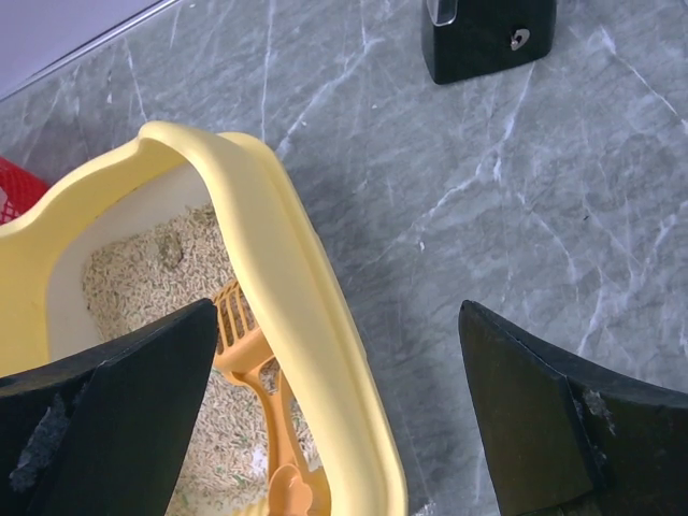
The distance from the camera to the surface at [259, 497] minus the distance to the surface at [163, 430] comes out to 252 mm.
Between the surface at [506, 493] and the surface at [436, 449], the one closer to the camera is the surface at [506, 493].
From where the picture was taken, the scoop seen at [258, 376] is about 341 mm away.
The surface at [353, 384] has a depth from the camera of 266 mm.
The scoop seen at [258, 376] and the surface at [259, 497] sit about 111 mm from each other.
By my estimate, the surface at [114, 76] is 566 mm from the camera.
